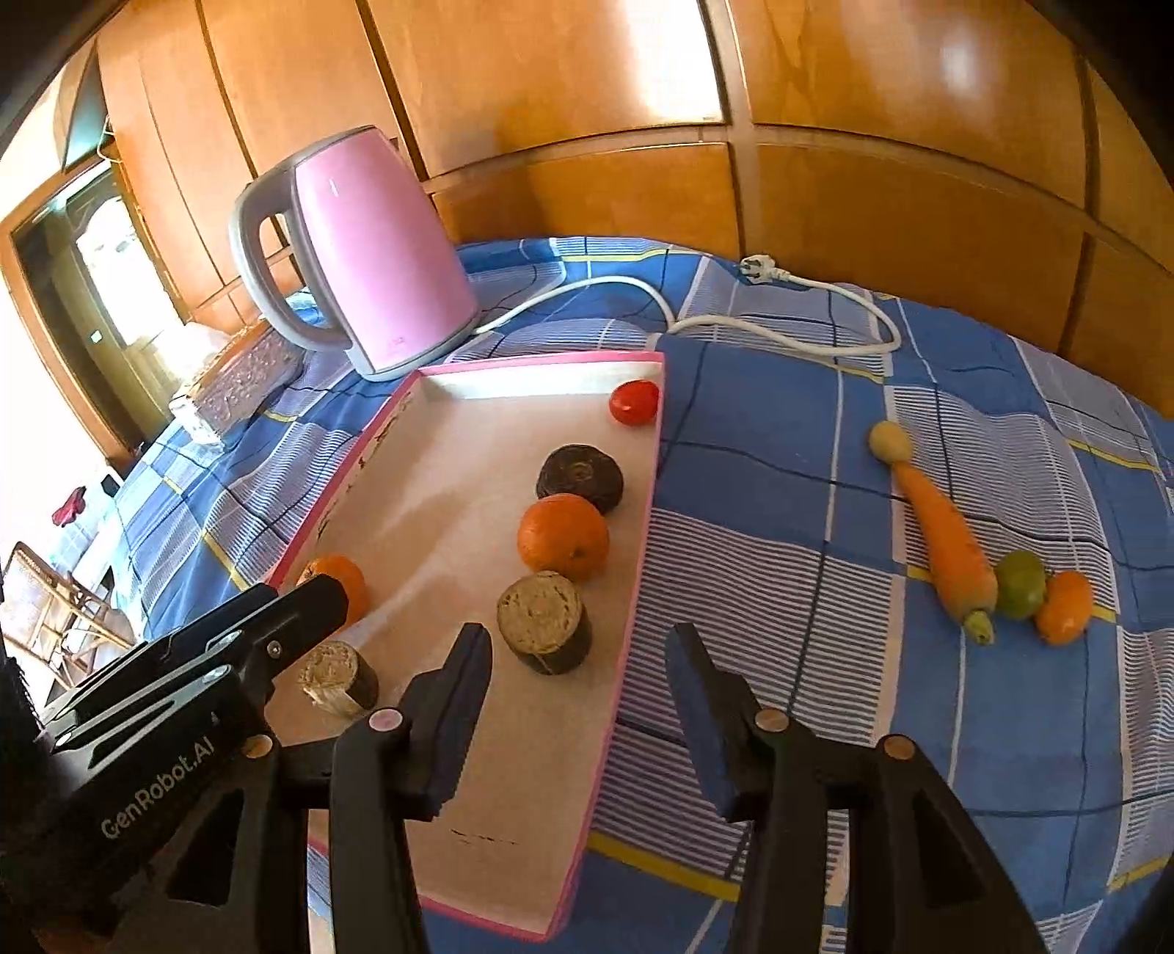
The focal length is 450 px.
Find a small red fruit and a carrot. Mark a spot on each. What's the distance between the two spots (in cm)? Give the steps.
Small red fruit: pixel (633, 401), depth ≈ 24.9 cm
Carrot: pixel (947, 547), depth ≈ 15.2 cm
Gap in the image plane ≈ 15.6 cm
Depth gap = 24.9 - 15.2 = 9.7 cm
Total distance = sqrt(gap in the image plane^2 + depth gap^2) = sqrt(15.6^2 + 9.7^2) = 18.4 cm
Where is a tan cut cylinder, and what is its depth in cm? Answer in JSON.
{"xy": [545, 622], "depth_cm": 16.3}
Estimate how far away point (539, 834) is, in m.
0.13
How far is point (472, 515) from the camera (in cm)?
24.1
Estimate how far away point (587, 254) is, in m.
0.43
